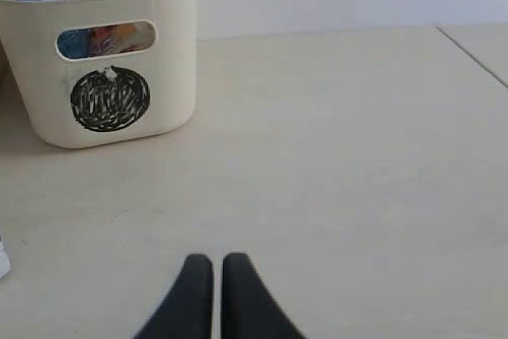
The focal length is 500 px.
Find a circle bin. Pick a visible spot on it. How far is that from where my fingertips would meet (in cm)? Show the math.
Where the fingertips would meet: pixel (222, 287), depth: about 12.0 cm
Circle bin: pixel (160, 72), depth: about 43.8 cm
Forward = object depth - fingertip depth = 43.8 - 12.0 = 31.8 cm
Right of the fingertips: about -5.4 cm
Down from the fingertips: about -10.3 cm
Straight-line distance = sqrt(forward^2 + right^2 + down^2) = sqrt(31.8^2 + (-5.4)^2 + (-10.3)^2) = 33.9 cm
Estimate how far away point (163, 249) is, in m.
0.37
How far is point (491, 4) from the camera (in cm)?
67.0
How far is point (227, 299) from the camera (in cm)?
9.6
